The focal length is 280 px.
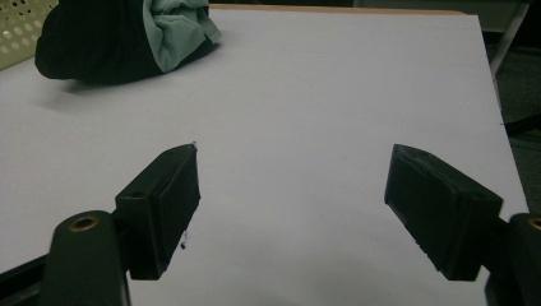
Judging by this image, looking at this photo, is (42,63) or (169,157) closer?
(169,157)

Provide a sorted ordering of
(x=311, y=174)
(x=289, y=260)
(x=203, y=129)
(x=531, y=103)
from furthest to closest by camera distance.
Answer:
(x=531, y=103) > (x=203, y=129) > (x=311, y=174) > (x=289, y=260)

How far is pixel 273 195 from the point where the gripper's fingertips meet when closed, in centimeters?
7.6

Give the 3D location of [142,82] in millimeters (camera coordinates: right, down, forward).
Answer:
(-150, -83, 324)

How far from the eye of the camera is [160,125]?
256mm

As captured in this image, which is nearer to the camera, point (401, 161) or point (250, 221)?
point (401, 161)

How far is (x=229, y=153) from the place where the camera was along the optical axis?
8.65 inches

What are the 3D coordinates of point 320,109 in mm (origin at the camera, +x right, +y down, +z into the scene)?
(46, -40, 253)

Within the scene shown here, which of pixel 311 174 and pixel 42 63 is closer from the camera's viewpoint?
pixel 311 174

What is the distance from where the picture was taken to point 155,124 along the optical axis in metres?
0.258

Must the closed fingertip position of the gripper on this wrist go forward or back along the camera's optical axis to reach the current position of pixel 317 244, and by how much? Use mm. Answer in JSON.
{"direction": "forward", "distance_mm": 45}

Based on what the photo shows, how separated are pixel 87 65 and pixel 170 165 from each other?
0.290m

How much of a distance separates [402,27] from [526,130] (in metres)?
1.071

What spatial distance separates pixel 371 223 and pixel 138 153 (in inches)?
7.33

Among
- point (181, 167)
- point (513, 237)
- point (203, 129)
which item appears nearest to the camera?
point (513, 237)

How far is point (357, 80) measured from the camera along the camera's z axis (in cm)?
28.4

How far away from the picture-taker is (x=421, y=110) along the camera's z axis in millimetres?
239

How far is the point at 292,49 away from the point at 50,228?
30.7 cm

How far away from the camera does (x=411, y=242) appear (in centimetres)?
15.3

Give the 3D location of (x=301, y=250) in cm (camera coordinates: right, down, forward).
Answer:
(1.8, 5.5, 15.6)

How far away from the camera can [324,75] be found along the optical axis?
0.974 feet

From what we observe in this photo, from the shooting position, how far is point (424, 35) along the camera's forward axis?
35.0cm

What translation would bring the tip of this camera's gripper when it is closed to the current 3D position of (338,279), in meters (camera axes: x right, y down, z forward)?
(0.027, 0.059, 0.030)

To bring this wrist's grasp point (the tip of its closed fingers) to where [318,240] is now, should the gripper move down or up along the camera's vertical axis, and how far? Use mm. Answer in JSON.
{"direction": "down", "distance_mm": 44}

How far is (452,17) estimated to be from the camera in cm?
38.3

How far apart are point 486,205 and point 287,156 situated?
0.151 meters

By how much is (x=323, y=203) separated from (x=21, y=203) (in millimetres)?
215
